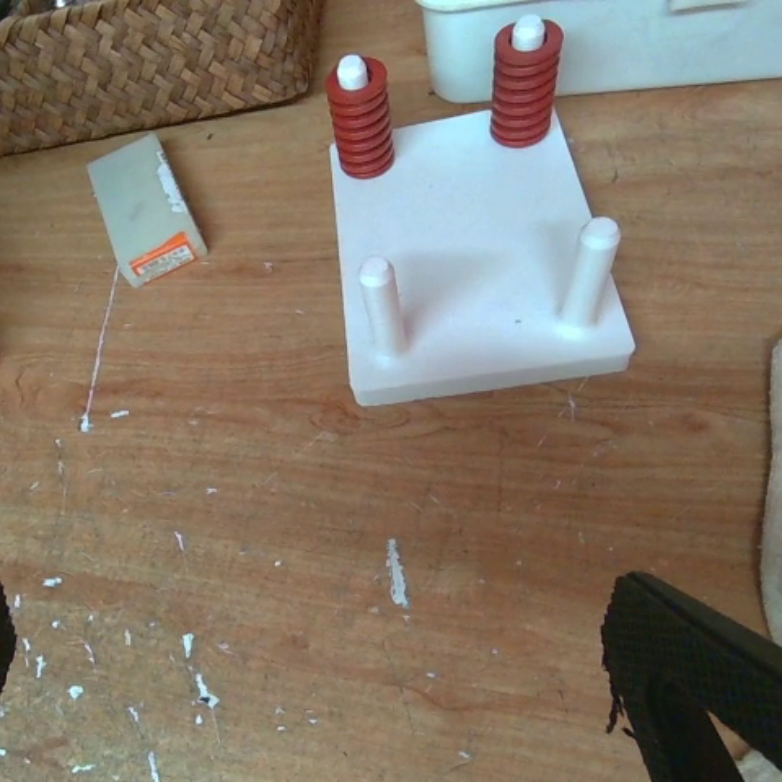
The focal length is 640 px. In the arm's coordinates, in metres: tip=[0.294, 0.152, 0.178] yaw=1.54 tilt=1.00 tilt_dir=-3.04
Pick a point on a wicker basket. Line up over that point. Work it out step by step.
Wicker basket: pixel (93, 67)
Where the gripper would land: (400, 688)
Offset right in the picture ≈ -0.150 m
Offset up in the picture ≈ 0.327 m
Picture right, in the arm's axes = (cos(yaw), sin(yaw)) = (cos(1.54), sin(1.54)) = (0.031, 1.000)
Picture up, in the arm's axes = (-sin(yaw), cos(yaw)) = (-1.000, 0.031)
Move = offset right · picture right + offset up · picture up = -0.150 · (0.031, 1.000) + 0.327 · (-1.000, 0.031) = (-0.332, -0.140) m
New position = tip + move = (0.294, 0.152) + (-0.332, -0.140) = (-0.038, 0.012) m
Distance to move = √((-0.332)² + (-0.140)²) = 0.360 m
Already lined up (within 0.02 m)? 0.360 ≥ 0.02, so no
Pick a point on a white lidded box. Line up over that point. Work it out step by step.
White lidded box: pixel (634, 41)
Where the gripper would land: (400, 688)
Offset right in the picture ≈ 0.140 m
Offset up in the picture ≈ 0.286 m
Picture right, in the arm's axes = (cos(yaw), sin(yaw)) = (cos(1.54), sin(1.54)) = (0.031, 1.000)
Picture up, in the arm's axes = (-sin(yaw), cos(yaw)) = (-1.000, 0.031)
Move = offset right · picture right + offset up · picture up = 0.140 · (0.031, 1.000) + 0.286 · (-1.000, 0.031) = (-0.282, 0.149) m
New position = tip + move = (0.294, 0.152) + (-0.282, 0.149) = (0.012, 0.301) m
Distance to move = √((-0.282)² + 0.149²) = 0.319 m
Already lined up (within 0.02 m)? 0.319 ≥ 0.02, so no
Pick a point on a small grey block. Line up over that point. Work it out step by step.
Small grey block: pixel (145, 212)
Where the gripper would land: (400, 688)
Offset right in the picture ≈ -0.124 m
Offset up in the picture ≈ 0.244 m
Picture right, in the arm's axes = (cos(yaw), sin(yaw)) = (cos(1.54), sin(1.54)) = (0.031, 1.000)
Picture up, in the arm's axes = (-sin(yaw), cos(yaw)) = (-1.000, 0.031)
Move = offset right · picture right + offset up · picture up = -0.124 · (0.031, 1.000) + 0.244 · (-1.000, 0.031) = (-0.248, -0.116) m
New position = tip + move = (0.294, 0.152) + (-0.248, -0.116) = (0.046, 0.036) m
Distance to move = √((-0.248)² + (-0.116)²) = 0.274 m
Already lined up (within 0.02 m)? 0.274 ≥ 0.02, so no
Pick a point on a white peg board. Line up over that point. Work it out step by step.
White peg board: pixel (478, 261)
Where the gripper would land: (400, 688)
Offset right in the picture ≈ 0.051 m
Offset up in the picture ≈ 0.181 m
Picture right, in the arm's axes = (cos(yaw), sin(yaw)) = (cos(1.54), sin(1.54)) = (0.031, 1.000)
Picture up, in the arm's axes = (-sin(yaw), cos(yaw)) = (-1.000, 0.031)
Move = offset right · picture right + offset up · picture up = 0.051 · (0.031, 1.000) + 0.181 · (-1.000, 0.031) = (-0.179, 0.057) m
New position = tip + move = (0.294, 0.152) + (-0.179, 0.057) = (0.115, 0.209) m
Distance to move = √((-0.179)² + 0.057²) = 0.188 m
Already lined up (within 0.02 m)? 0.188 ≥ 0.02, so no
